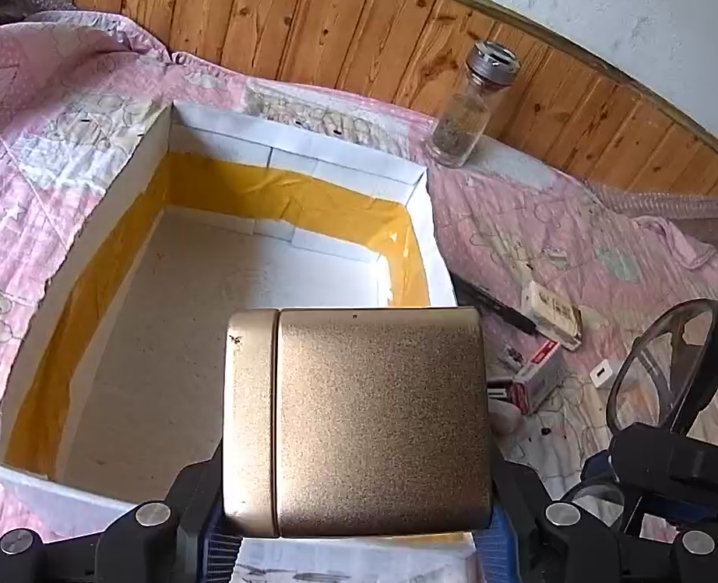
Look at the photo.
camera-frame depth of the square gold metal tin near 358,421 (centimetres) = 8.6
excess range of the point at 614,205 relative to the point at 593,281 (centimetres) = 18.7
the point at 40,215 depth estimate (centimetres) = 37.7
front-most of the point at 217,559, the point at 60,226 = point at 217,559
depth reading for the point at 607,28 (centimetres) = 57.9
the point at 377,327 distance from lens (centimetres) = 9.3
